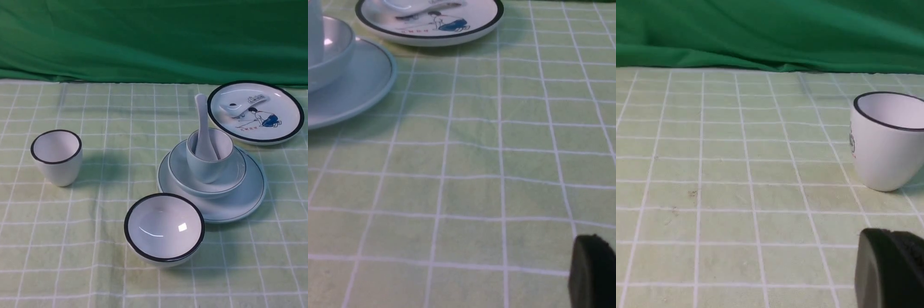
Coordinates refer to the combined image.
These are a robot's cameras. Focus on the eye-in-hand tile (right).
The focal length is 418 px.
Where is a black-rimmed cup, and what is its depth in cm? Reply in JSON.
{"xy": [891, 147], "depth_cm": 34.9}
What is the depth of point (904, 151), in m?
0.349
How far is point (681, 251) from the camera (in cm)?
31.4
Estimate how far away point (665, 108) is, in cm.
51.2
